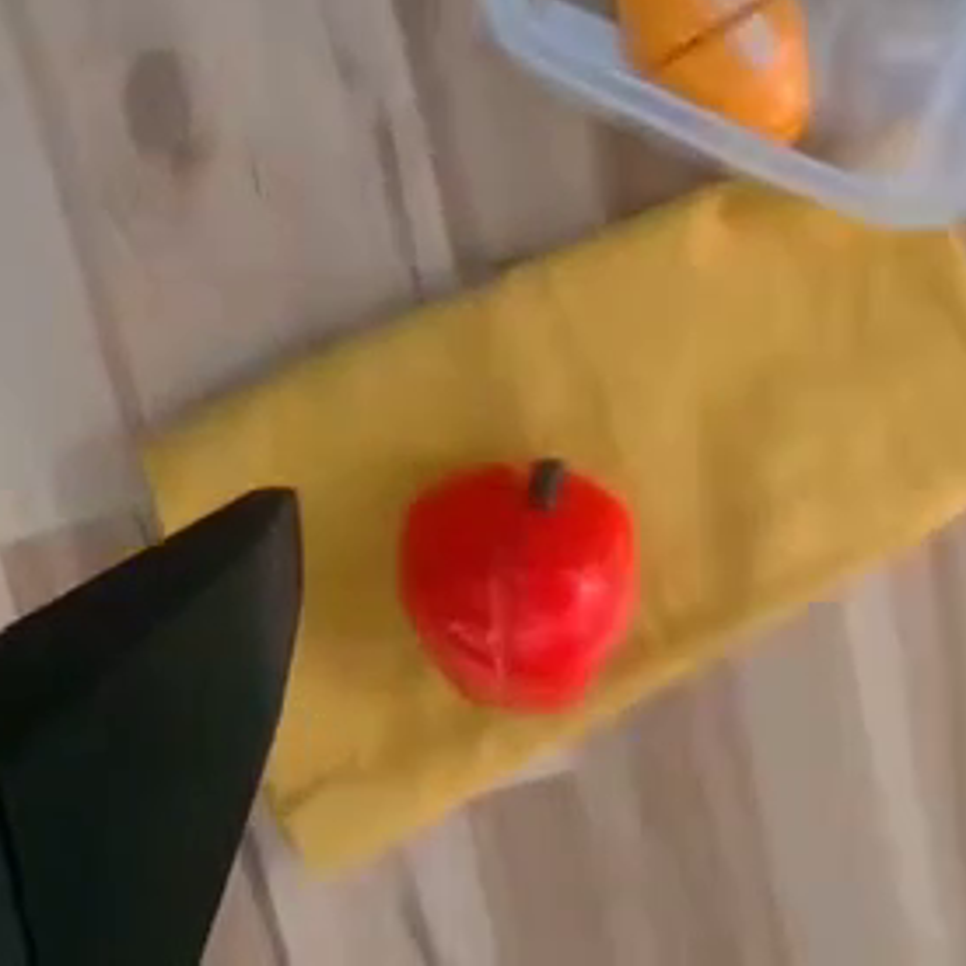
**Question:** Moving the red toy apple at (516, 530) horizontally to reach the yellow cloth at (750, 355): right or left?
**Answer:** right

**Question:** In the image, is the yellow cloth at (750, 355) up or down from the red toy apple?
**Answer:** up

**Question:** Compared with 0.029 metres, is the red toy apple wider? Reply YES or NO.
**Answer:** YES

